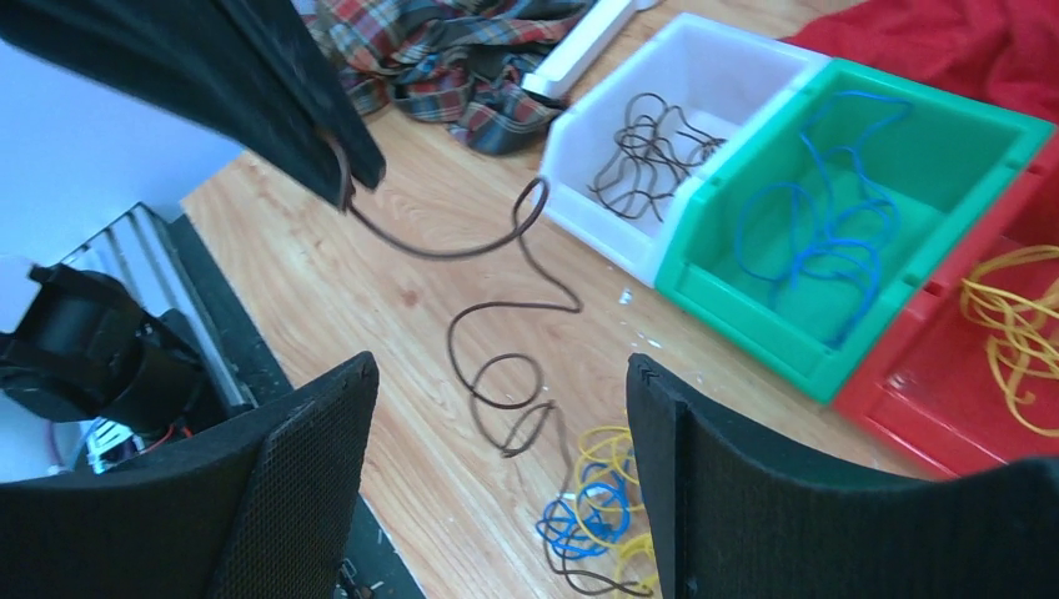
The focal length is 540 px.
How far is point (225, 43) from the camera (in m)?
0.089
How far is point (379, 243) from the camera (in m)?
0.483
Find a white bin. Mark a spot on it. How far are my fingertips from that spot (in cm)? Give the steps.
Where the fingertips would meet: at (503, 367), depth ≈ 14.9 cm
White bin: at (722, 71), depth ≈ 40.4 cm
Forward = object depth - fingertip depth = 40.4 - 14.9 = 25.5 cm
Right of the fingertips ≈ 15.6 cm
Down from the fingertips ≈ -19.0 cm
Distance = √(forward² + right² + down²) = √(25.5² + 15.6² + (-19.0)²) = 35.4 cm
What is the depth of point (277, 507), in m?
0.088
